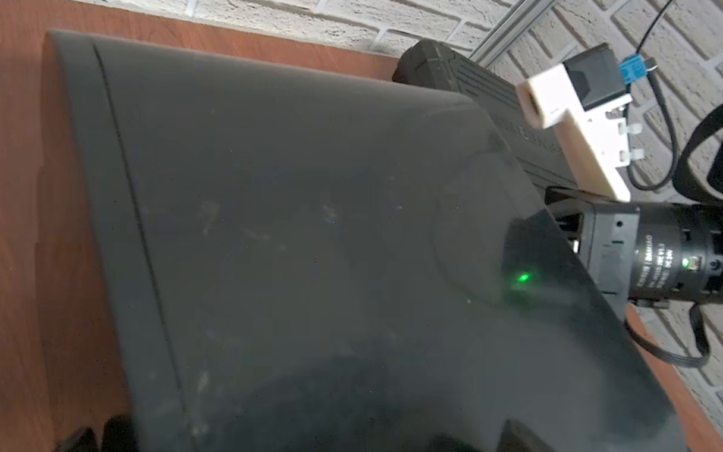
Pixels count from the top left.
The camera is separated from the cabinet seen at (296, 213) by 11.3 cm.
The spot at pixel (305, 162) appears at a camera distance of 12.5 cm.
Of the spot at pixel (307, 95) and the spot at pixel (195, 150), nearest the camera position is the spot at pixel (195, 150).
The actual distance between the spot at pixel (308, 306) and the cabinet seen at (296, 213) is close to 2.7 cm.
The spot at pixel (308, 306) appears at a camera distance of 9.8 cm.
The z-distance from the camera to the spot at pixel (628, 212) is 27.2 cm.
